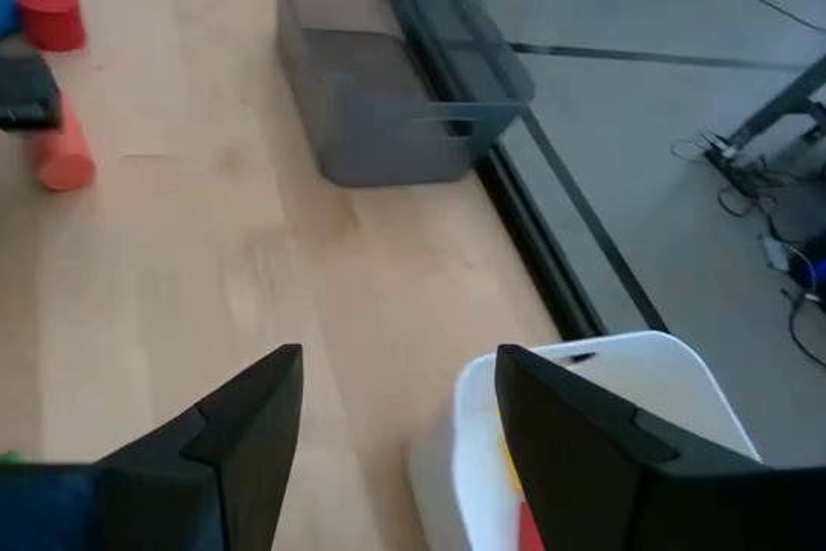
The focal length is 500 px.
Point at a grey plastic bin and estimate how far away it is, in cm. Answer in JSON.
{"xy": [396, 132], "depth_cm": 30.5}
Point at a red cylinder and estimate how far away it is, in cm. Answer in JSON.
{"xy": [52, 32], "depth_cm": 33.1}
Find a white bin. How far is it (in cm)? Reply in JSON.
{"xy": [644, 365], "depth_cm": 24.9}
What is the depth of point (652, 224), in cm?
180.9
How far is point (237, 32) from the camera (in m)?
0.406
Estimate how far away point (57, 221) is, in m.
0.279
